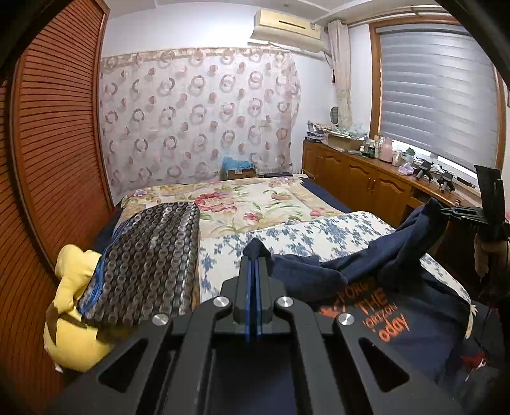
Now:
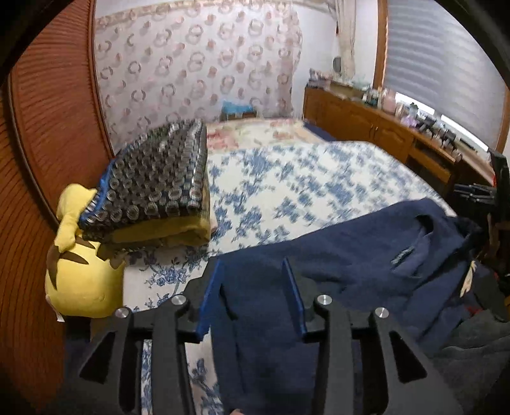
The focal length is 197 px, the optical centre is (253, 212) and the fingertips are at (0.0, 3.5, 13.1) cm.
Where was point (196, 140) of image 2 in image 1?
[186, 237]
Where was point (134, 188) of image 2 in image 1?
[128, 287]
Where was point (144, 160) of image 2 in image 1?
[136, 256]
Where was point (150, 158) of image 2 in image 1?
[142, 255]
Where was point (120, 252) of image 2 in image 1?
[117, 340]
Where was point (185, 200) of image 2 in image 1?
[175, 317]
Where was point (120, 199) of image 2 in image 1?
[115, 295]
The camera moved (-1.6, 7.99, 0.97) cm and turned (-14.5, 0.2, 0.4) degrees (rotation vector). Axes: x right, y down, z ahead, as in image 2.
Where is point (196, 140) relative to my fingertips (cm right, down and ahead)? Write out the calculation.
Same point in image 1: (186, 237)
Lens distortion: too large to triangulate
Depth by eye ≈ 29.2 cm
Right of the camera ≈ -9.2 cm
Down from the camera ≈ -11.5 cm
Offset = (right, down, depth) - fingertips = (-9.2, -11.5, 29.2) - (0.0, 3.5, 13.1) = (-9.2, -15.0, 16.1) cm
Between the fingers? no
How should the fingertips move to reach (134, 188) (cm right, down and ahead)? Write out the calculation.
Same point in image 1: (128, 287)
Lens distortion: too large to triangulate
Depth by eye ≈ 23.1 cm
Right of the camera ≈ -16.1 cm
Down from the camera ≈ -3.2 cm
Offset = (right, down, depth) - fingertips = (-16.1, -3.2, 23.1) - (0.0, 3.5, 13.1) = (-16.1, -6.7, 10.0) cm
Between the fingers? no
